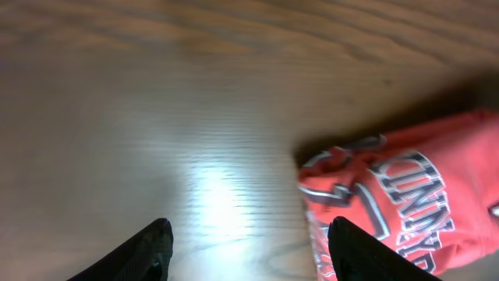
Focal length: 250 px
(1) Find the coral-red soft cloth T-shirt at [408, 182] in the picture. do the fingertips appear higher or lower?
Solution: lower
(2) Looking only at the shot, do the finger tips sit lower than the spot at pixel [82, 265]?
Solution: no
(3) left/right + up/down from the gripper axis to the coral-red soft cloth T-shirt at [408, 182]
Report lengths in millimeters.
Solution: 117 to the right, 38 down
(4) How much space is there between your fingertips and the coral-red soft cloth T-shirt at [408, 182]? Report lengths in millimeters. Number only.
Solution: 150
